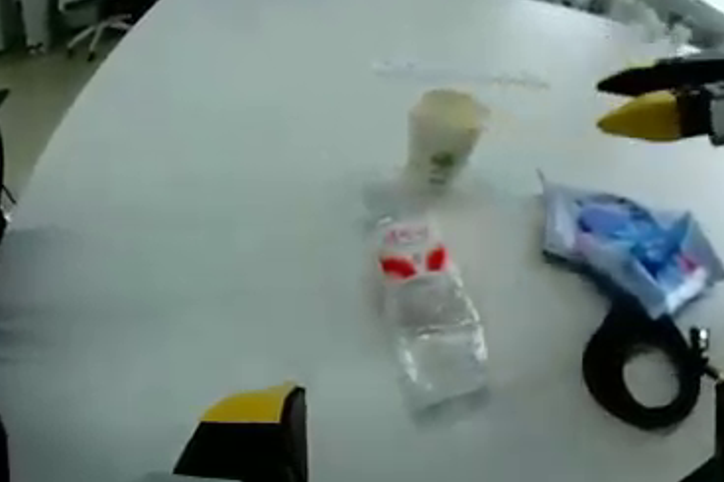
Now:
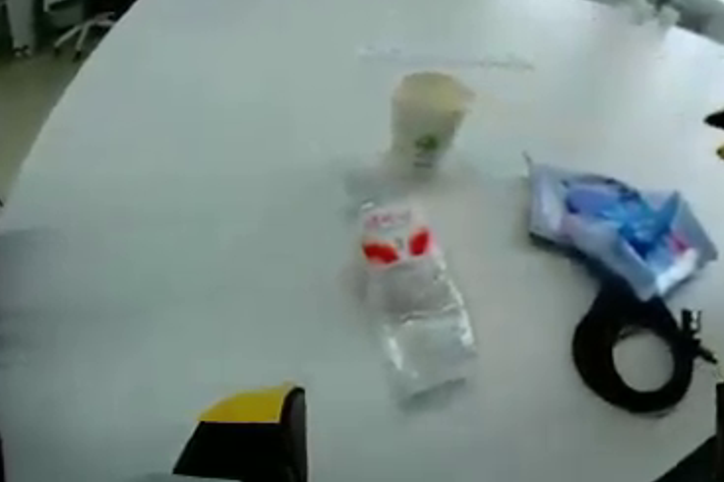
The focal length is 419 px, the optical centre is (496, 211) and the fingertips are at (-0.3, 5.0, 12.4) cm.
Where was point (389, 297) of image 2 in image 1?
[406, 310]
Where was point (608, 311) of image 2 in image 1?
[619, 329]
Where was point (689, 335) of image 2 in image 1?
[697, 353]
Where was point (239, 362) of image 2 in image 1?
[252, 367]
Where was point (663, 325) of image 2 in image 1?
[673, 343]
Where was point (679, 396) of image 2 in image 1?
[686, 412]
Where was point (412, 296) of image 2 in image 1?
[429, 310]
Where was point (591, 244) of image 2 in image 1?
[602, 262]
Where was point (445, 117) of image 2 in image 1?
[462, 134]
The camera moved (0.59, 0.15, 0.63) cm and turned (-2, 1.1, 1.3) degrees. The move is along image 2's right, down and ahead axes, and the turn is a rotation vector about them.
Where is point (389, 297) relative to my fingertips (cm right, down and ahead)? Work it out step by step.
Same point in image 1: (406, 310)
Lens distortion: too large to triangulate
Estimated depth ≈ 24.3 cm
Right of the camera ≈ -6.5 cm
Down from the camera ≈ 5.2 cm
Offset = (right, down, depth) - fingertips = (-6.5, 5.2, 24.3) - (-0.3, 5.0, 12.4) = (-6.2, 0.2, 11.9) cm
If I closed now, would that point be between the fingertips? no
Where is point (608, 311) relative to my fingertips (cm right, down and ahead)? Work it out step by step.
Same point in image 1: (619, 329)
Lens distortion: small
With the camera's turn undone = (619, 329) rotated by (2, -1.1, -1.3) degrees = (612, 310)
Parallax in x = 612 - 608 = 4 px, too small to triangulate
Estimated depth ≈ 32.1 cm
Right of the camera ≈ 9.0 cm
Down from the camera ≈ 8.1 cm
Offset = (right, down, depth) - fingertips = (9.0, 8.1, 32.1) - (-0.3, 5.0, 12.4) = (9.3, 3.1, 19.7) cm
If I closed now, would that point be between the fingertips? no
